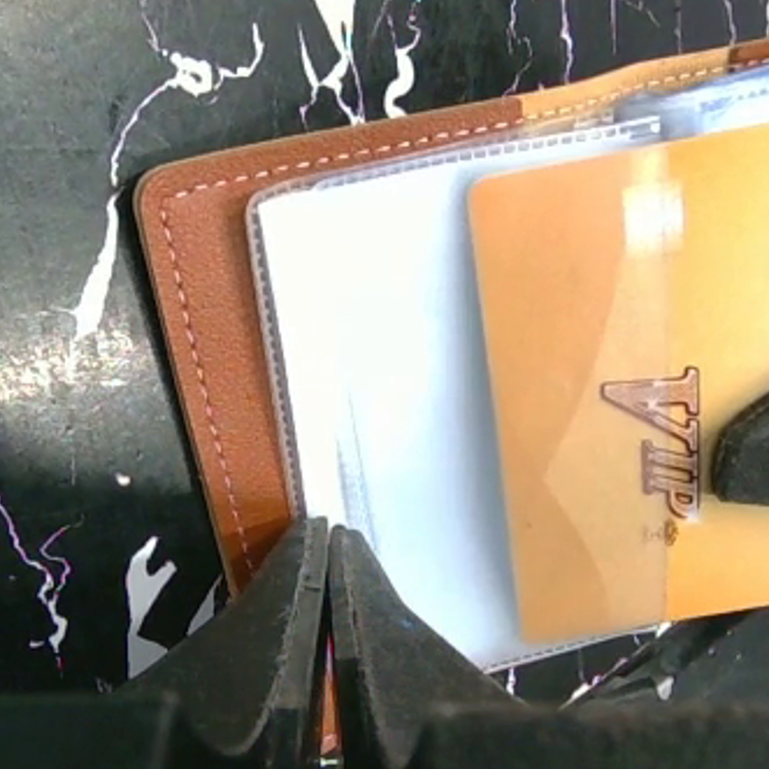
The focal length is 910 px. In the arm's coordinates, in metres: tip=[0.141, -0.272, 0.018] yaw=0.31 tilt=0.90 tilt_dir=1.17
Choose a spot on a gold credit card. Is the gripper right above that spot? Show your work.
Gold credit card: pixel (660, 279)
Where the gripper would land: (302, 538)
Gap right in the image ≈ 0.042 m
Gap up in the image ≈ 0.044 m
Image right, in the arm's axes = (cos(yaw), sin(yaw)) = (cos(0.31), sin(0.31)) = (0.952, 0.305)
Image up, in the arm's axes = (-sin(yaw), cos(yaw)) = (-0.305, 0.952)
Move = gap right × image right + gap up × image up = 0.042 × (0.952, 0.305) + 0.044 × (-0.305, 0.952) = (0.027, 0.055) m
New position = tip + move = (0.141, -0.272) + (0.027, 0.055) = (0.168, -0.217) m
Distance to move = √(0.027² + 0.055²) = 0.061 m
Lined up (within 0.02 m)? 0.061 ≥ 0.02, so no
